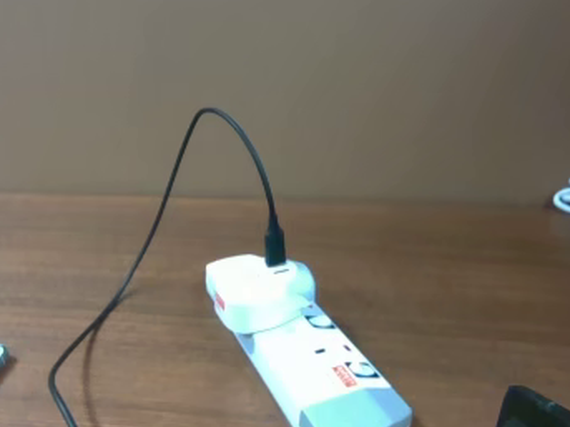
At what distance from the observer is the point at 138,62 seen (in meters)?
0.593

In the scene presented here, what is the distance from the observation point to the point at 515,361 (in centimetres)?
40.4

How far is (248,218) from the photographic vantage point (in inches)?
23.68

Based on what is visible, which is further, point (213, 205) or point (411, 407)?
point (213, 205)

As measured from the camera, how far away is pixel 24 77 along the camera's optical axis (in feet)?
1.954

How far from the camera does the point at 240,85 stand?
0.606m

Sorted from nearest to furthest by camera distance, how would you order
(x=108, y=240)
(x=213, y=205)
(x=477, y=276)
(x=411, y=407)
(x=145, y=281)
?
1. (x=411, y=407)
2. (x=145, y=281)
3. (x=477, y=276)
4. (x=108, y=240)
5. (x=213, y=205)

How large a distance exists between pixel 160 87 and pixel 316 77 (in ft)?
0.580

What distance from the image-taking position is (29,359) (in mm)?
375

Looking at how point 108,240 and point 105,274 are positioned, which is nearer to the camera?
point 105,274

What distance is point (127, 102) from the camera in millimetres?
611

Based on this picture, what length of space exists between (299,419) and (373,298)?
0.557ft

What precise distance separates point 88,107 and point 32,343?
31.5cm

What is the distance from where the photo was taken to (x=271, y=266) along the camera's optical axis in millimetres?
390

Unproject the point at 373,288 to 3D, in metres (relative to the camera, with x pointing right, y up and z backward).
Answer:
(0.076, -0.066, -0.483)

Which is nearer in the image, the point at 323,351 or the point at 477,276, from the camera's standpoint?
the point at 323,351

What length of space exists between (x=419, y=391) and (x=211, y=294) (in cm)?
18.0

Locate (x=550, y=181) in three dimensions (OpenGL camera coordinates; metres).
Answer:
(0.311, 0.037, -0.663)

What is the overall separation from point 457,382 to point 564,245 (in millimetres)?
272

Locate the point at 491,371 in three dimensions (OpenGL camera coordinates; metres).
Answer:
(0.144, -0.111, -0.393)

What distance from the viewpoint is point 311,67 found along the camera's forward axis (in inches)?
23.58

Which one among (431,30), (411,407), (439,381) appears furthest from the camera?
(431,30)

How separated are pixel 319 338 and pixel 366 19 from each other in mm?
361
